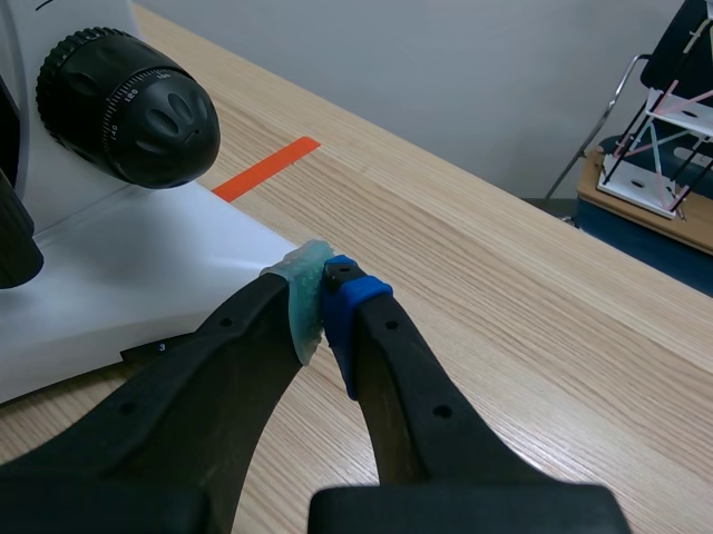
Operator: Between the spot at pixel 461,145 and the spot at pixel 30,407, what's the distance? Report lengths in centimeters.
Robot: 117.2 cm
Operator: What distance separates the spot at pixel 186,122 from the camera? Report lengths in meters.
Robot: 0.162 m
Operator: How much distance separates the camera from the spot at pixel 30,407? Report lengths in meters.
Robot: 0.215 m
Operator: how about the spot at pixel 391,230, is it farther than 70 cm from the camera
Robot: No
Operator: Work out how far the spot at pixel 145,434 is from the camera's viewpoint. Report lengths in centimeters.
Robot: 6.0 cm
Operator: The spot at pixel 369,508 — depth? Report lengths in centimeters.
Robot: 4.1 cm
